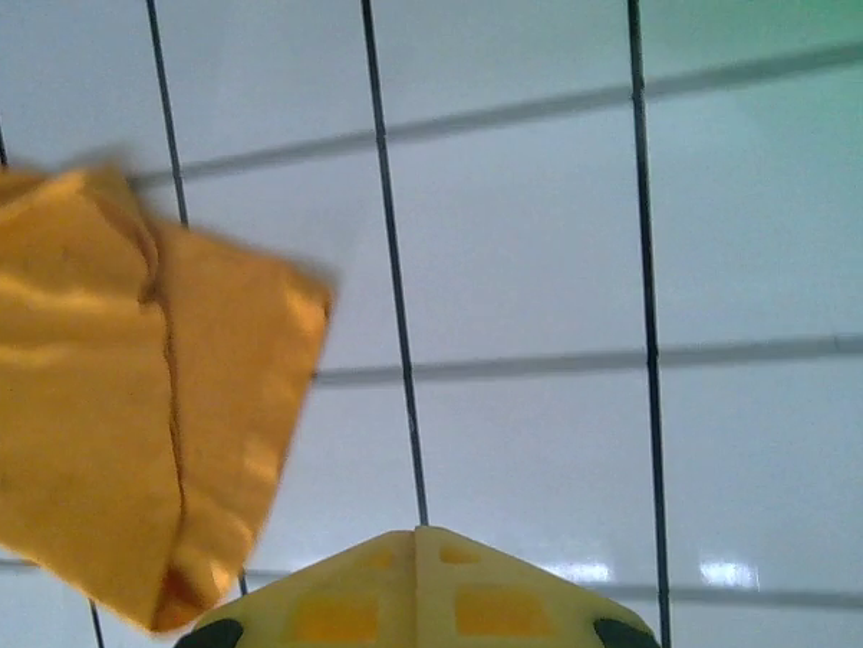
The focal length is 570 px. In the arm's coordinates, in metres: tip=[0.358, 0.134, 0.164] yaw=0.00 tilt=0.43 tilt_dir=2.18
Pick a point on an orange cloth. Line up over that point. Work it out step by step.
Orange cloth: pixel (131, 355)
Going straight down, the gripper lands at: (505, 391)
Error right in the picture ≈ -0.184 m
Error up in the picture ≈ 0.015 m
Picture right, in the arm's axes = (cos(yaw), sin(yaw)) = (cos(0.00), sin(0.00)) = (1.000, 0.000)
Picture up, in the arm's axes = (-sin(yaw), cos(yaw)) = (0.000, 1.000)
Move = error right * picture right + error up * picture up = -0.184 * (1.000, 0.000) + 0.015 * (0.000, 1.000) = (-0.184, 0.015) m
New position = tip + move = (0.358, 0.134) + (-0.184, 0.015) = (0.174, 0.149) m
Distance to move = sqrt((-0.184)^2 + 0.015^2) = 0.185 m
Lined up before moving (within 0.02 m)? 0.185 >= 0.02, so no
